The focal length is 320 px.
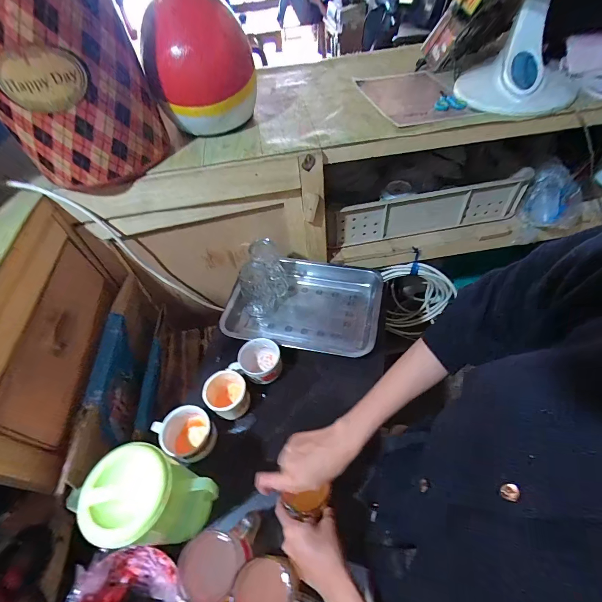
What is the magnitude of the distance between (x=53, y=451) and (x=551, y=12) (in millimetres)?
1346

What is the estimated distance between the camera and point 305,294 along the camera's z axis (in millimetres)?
814

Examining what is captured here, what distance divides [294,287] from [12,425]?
594 mm

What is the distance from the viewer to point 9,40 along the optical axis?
0.475 m

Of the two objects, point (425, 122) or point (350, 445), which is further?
point (425, 122)

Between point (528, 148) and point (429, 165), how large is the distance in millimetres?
345

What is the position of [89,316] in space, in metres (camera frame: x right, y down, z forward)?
(-0.461, 0.034, 0.701)

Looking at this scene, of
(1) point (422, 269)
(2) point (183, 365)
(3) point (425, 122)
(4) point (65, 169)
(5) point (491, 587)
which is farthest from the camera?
(1) point (422, 269)

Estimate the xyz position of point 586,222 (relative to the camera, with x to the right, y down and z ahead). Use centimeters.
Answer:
(92.5, -25.6, 103.9)

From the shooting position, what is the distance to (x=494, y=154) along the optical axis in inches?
41.15

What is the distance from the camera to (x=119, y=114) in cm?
60.2

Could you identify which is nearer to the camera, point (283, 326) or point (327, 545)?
point (327, 545)

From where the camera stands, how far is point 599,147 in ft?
3.221

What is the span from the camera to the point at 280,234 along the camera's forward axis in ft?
2.784

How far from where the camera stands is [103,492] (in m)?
0.396

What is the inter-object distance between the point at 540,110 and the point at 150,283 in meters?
1.050

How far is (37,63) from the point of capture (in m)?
0.499

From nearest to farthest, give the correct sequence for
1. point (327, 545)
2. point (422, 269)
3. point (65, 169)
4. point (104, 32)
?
point (327, 545) → point (104, 32) → point (65, 169) → point (422, 269)

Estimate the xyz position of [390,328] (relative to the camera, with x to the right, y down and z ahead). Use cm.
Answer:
(32.5, 10.0, 117.1)

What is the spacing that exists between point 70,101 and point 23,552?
75.7 centimetres

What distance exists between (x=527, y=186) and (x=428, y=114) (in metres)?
0.441

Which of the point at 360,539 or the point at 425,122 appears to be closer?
the point at 360,539

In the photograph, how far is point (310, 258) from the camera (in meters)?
0.908
